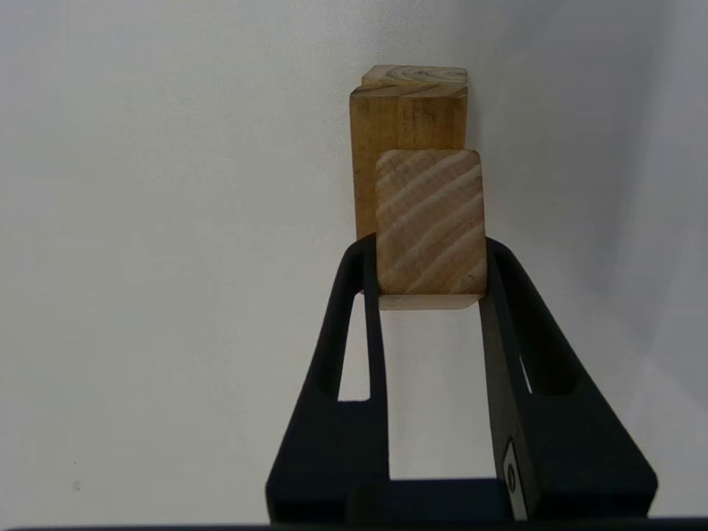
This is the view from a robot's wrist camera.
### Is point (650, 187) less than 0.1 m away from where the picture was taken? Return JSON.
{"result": false}

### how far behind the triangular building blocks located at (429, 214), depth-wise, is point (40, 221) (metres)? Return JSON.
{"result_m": 0.110}

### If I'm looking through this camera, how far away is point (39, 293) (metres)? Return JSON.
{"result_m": 0.231}

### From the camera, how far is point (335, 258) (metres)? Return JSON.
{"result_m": 0.191}

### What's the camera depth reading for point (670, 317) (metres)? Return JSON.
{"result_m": 0.176}

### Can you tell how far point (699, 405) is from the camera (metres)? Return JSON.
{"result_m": 0.194}

